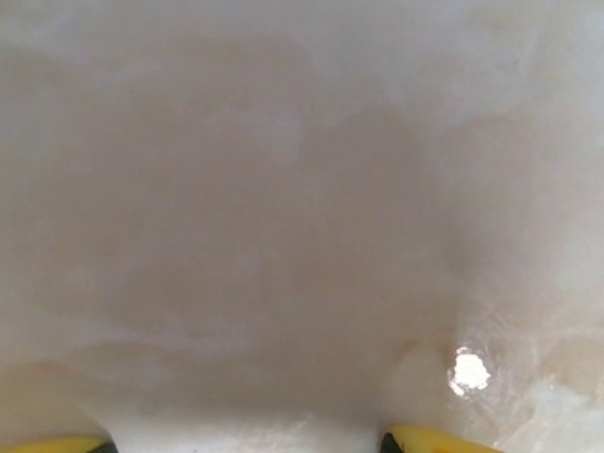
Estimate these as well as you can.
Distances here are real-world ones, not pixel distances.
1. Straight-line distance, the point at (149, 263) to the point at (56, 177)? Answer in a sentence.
Between the point at (149, 263) and the point at (56, 177), the distance is 1.6 cm.
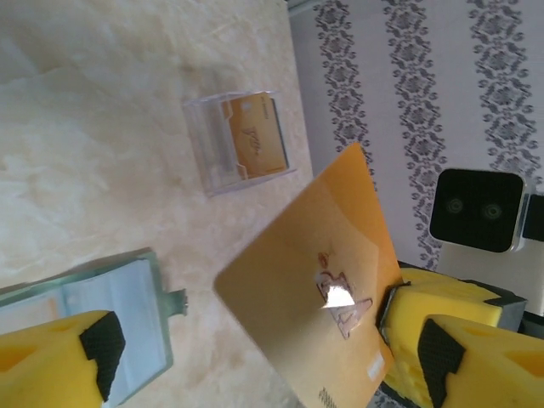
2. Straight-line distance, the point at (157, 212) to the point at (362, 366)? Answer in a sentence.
Between the point at (157, 212) and the point at (362, 366), the distance is 24.2 cm.
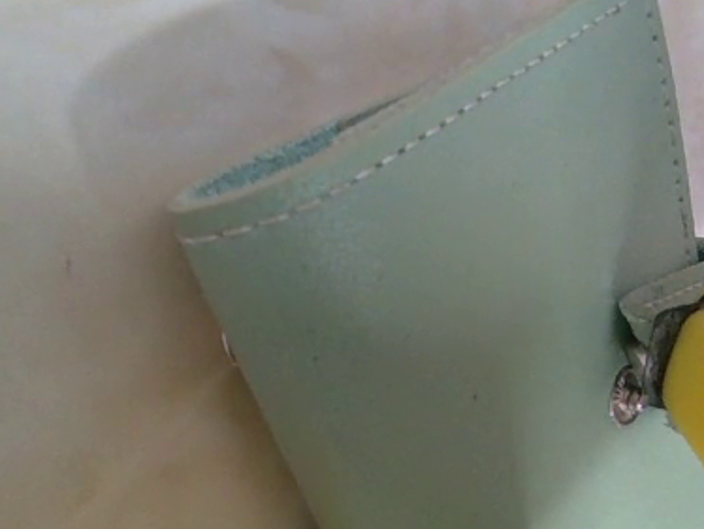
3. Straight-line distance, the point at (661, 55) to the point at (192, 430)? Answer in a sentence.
Between the point at (661, 55) and the point at (192, 430), the distance is 7.4 cm.
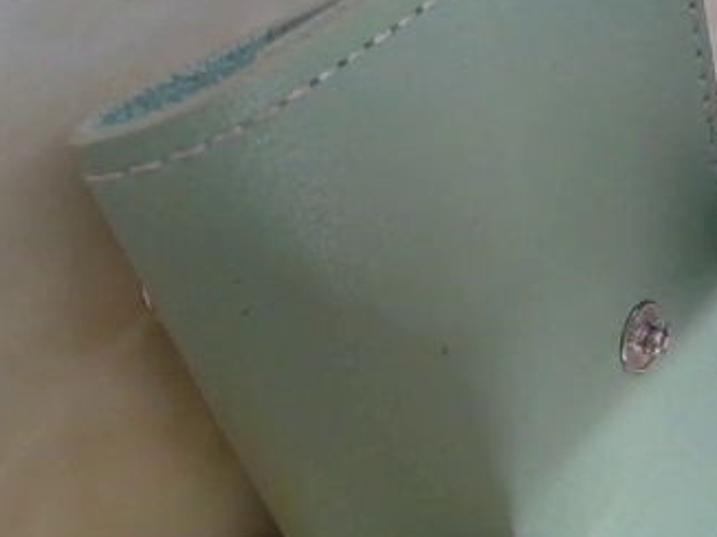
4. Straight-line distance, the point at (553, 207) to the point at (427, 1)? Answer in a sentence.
Between the point at (553, 207) and the point at (427, 1), the distance is 2.6 cm.
